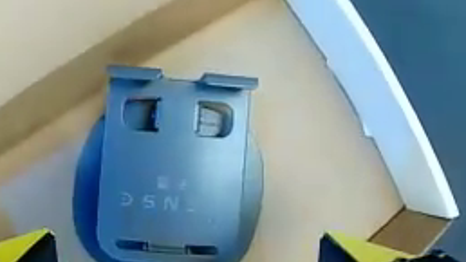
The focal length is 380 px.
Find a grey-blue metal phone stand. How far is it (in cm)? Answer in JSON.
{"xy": [170, 183], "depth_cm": 14.3}
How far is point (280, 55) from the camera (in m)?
0.173
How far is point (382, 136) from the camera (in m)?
0.163
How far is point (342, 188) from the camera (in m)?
0.170
